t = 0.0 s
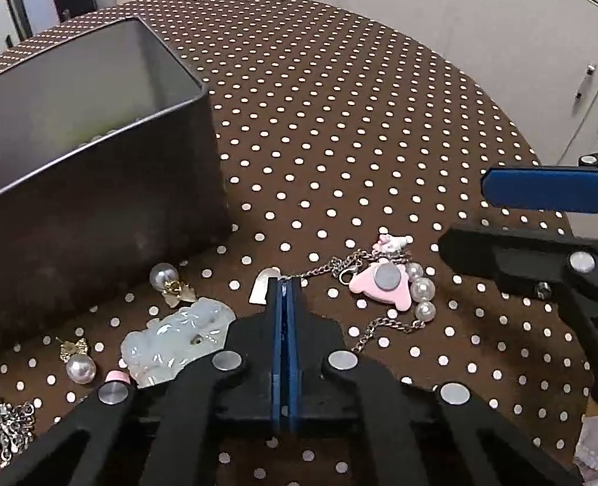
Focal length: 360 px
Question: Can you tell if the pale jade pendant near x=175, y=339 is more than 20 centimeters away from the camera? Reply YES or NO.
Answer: NO.

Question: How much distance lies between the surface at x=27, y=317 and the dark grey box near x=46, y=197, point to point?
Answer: 6 centimeters.

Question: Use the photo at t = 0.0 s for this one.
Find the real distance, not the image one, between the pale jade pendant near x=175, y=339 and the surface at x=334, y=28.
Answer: 27 centimeters.

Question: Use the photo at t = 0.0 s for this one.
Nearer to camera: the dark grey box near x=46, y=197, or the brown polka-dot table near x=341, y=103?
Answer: The dark grey box.

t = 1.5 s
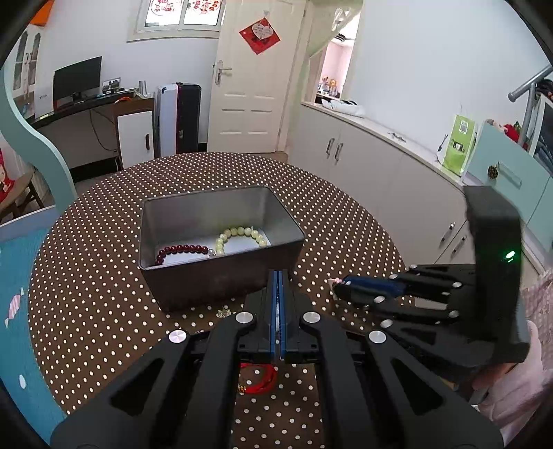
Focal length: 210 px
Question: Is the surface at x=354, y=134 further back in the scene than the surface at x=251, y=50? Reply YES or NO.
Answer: NO.

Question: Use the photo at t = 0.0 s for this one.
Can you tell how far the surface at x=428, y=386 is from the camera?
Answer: 12 centimeters.

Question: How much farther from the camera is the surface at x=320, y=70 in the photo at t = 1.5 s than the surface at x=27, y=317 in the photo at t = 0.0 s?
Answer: 205 centimeters.

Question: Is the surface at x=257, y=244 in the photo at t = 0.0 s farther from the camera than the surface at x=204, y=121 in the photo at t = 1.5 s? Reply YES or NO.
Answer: NO.

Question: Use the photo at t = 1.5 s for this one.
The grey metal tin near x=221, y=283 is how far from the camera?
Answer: 18 centimeters.

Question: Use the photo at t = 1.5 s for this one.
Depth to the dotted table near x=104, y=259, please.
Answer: 19 centimeters.

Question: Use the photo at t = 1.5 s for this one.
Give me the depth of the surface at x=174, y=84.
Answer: 126 centimeters.

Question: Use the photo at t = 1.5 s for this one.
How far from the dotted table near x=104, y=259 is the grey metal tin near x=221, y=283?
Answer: 16 centimeters.

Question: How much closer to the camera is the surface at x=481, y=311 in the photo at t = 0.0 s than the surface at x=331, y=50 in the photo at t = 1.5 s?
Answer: 321 centimeters.

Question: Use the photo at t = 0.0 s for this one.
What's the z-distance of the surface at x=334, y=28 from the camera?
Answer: 27 centimeters.

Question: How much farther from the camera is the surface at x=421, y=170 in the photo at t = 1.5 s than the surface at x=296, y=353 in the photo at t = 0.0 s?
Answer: 63 centimeters.

